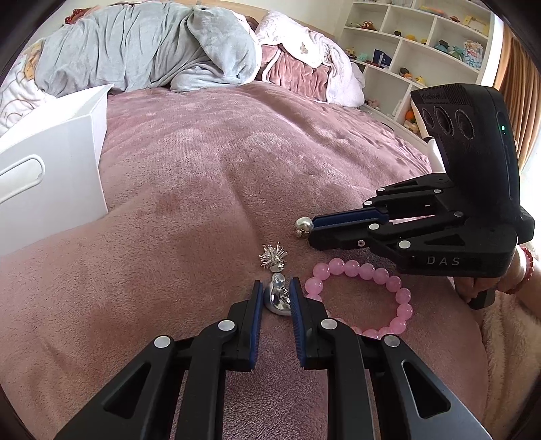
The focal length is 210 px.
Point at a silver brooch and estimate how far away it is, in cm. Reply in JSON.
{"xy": [273, 260], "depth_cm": 14.2}
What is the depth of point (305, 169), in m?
0.224
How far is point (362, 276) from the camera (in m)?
0.137
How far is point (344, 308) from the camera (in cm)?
12.5
